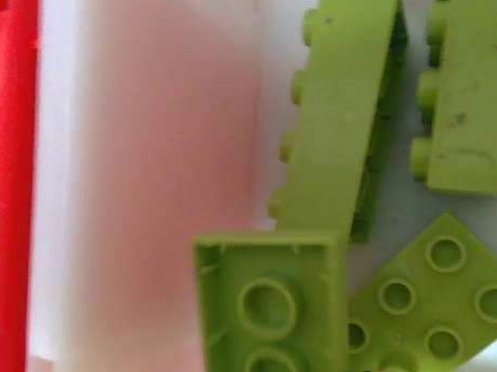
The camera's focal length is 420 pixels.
Is the flat lime green square plate @ x=442, y=298 under 50 millimeters across?
Yes.

Horizontal direction for moving the upturned lime green brick @ x=269, y=351 to the flat lime green square plate @ x=442, y=298? (left/right)
Right.

